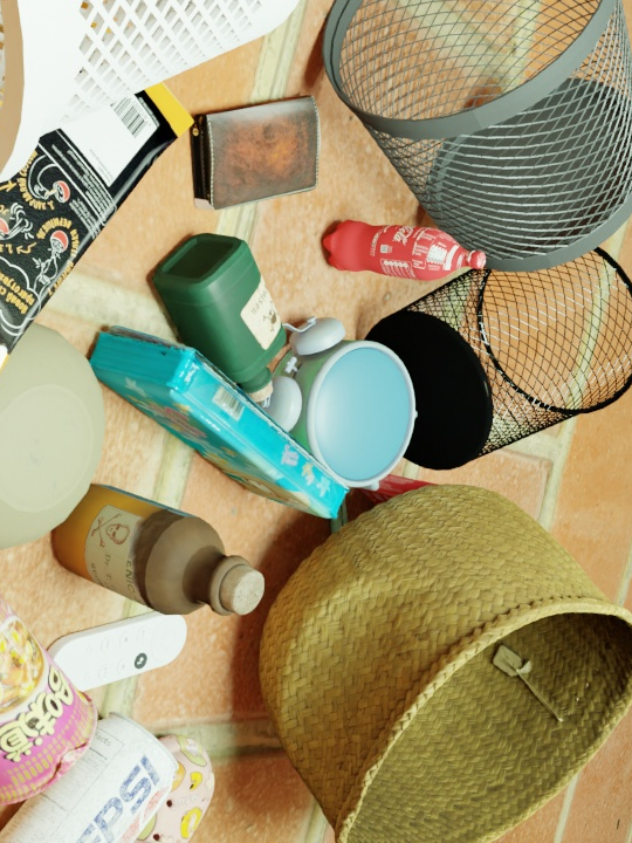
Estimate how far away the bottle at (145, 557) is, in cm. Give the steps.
Edges: (68, 516), (260, 601)
Actual span across the view ≈ 14.0 cm
Span in pixels = √((260 − 68)² + (601 − 516)²) = 210 px
Focal length ≈ 1070 px
Depth = focal length × actual span ÷ span in pixels = 1070 × 14.0 ÷ 210 = 71.3 cm
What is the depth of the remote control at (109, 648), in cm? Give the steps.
Edges: (54, 663), (186, 626)
Actual span across the view ≈ 10.3 cm
Span in pixels = √((186 − 54)² + (663 − 626)²) = 137 px
Depth = focal length × actual span ÷ span in pixels = 1070 × 10.3 ÷ 137 = 80.4 cm
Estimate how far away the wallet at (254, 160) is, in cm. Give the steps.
Edges: (191, 152), (319, 152)
Actual span across the view ≈ 9.6 cm
Span in pixels = 319 − 191 = 128 px
Depth = focal length × actual span ÷ span in pixels = 1070 × 9.6 ÷ 128 = 80.2 cm
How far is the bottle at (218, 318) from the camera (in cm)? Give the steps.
Edges: (185, 239), (264, 399)
Actual span across the view ≈ 13.2 cm
Span in pixels = √((264 − 185)² + (399 − 239)²) = 178 px
Depth = focal length × actual span ÷ span in pixels = 1070 × 13.2 ÷ 178 = 79.3 cm
